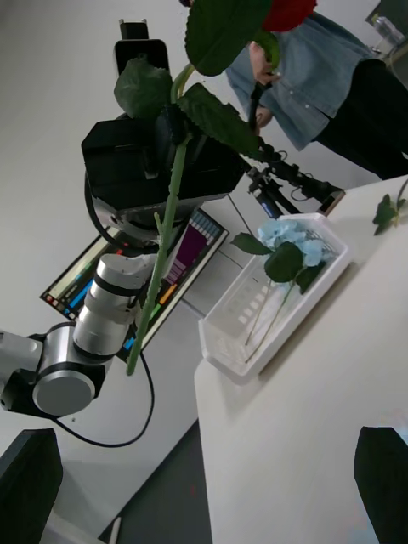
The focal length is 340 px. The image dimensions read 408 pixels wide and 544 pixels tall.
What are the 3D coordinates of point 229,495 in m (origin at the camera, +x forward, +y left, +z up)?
(0.519, -0.047, -0.350)

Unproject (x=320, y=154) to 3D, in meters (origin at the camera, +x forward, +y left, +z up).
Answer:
(2.465, -0.892, 0.883)

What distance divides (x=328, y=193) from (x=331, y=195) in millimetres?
91

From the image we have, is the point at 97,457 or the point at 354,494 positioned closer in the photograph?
the point at 354,494

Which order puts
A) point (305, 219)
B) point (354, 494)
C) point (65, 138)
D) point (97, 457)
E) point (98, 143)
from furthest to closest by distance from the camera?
point (97, 457) → point (65, 138) → point (305, 219) → point (354, 494) → point (98, 143)

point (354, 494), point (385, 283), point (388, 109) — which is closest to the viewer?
point (354, 494)

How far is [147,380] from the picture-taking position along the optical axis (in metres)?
2.632

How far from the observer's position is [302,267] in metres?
0.718

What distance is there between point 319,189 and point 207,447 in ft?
2.831

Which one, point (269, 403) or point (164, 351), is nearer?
point (269, 403)

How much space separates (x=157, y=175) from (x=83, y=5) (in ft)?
8.719

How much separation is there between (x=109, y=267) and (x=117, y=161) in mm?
208

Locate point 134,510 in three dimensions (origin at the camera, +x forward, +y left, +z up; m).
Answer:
(2.648, 0.521, -1.903)

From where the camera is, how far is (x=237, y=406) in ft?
2.244

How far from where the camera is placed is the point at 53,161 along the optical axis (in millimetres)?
2320

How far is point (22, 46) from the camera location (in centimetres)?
218.6

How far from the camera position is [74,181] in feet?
7.728

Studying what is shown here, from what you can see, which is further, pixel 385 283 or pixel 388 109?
pixel 388 109

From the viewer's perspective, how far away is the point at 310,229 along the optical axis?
2.342ft

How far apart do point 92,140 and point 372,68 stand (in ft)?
4.490

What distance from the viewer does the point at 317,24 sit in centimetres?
122.7

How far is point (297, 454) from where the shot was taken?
45.3 centimetres

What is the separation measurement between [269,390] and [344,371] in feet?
0.576
